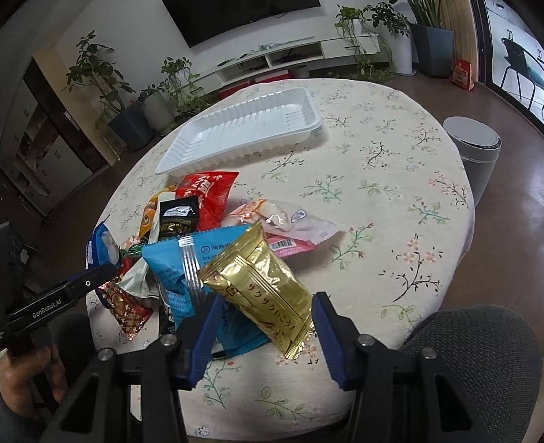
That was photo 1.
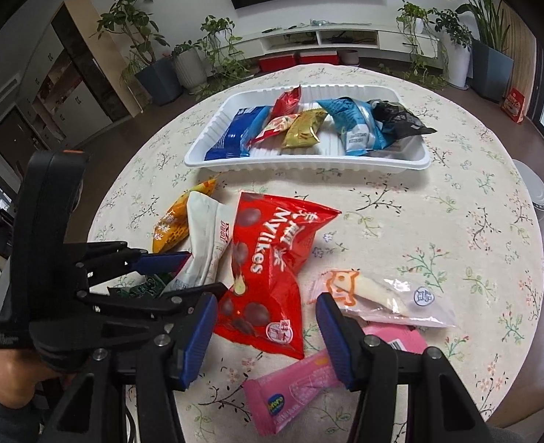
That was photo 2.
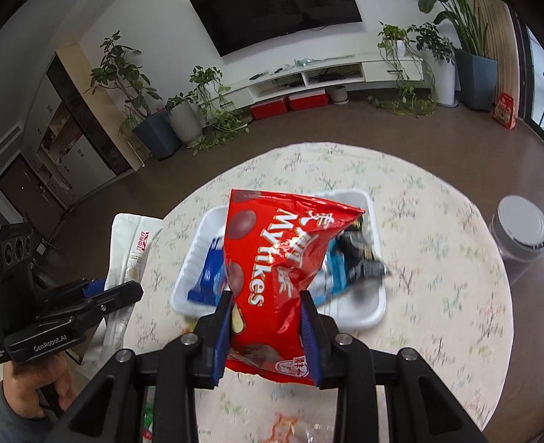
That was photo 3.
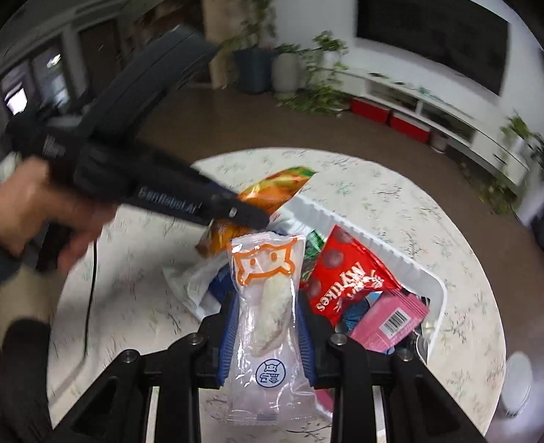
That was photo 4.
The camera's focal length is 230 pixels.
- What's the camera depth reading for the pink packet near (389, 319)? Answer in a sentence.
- The image puts the pink packet near (389, 319) at a depth of 14.1 centimetres.
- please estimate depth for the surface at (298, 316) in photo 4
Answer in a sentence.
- The z-distance from the camera to the surface at (298, 316) in photo 4 is 10.0 centimetres.
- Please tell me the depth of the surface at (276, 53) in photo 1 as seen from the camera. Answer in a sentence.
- In camera coordinates, the surface at (276, 53) in photo 1 has a depth of 167.2 centimetres.
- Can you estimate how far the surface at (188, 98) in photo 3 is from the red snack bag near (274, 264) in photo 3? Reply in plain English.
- Straight-line distance, the red snack bag near (274, 264) in photo 3 to the surface at (188, 98) in photo 3: 229.9 centimetres.
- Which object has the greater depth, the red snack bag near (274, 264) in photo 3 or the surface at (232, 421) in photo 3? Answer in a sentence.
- Measured from the camera, the farther of the red snack bag near (274, 264) in photo 3 and the surface at (232, 421) in photo 3 is the surface at (232, 421) in photo 3.
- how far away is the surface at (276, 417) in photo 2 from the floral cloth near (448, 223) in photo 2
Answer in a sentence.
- As the crow flies, the floral cloth near (448, 223) in photo 2 to the surface at (276, 417) in photo 2 is 20.2 centimetres.
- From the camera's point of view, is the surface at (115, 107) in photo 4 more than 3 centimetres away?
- Yes.
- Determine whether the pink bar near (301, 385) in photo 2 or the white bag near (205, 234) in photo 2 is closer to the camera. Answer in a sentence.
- Of the two, the pink bar near (301, 385) in photo 2 and the white bag near (205, 234) in photo 2, the one nearest the camera is the pink bar.
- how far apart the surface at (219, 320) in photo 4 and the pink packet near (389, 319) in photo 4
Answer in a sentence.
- The segment joining the surface at (219, 320) in photo 4 and the pink packet near (389, 319) in photo 4 has a length of 12.6 centimetres.
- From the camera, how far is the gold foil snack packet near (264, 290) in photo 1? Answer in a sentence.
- By my estimate, the gold foil snack packet near (264, 290) in photo 1 is 13.5 centimetres from the camera.
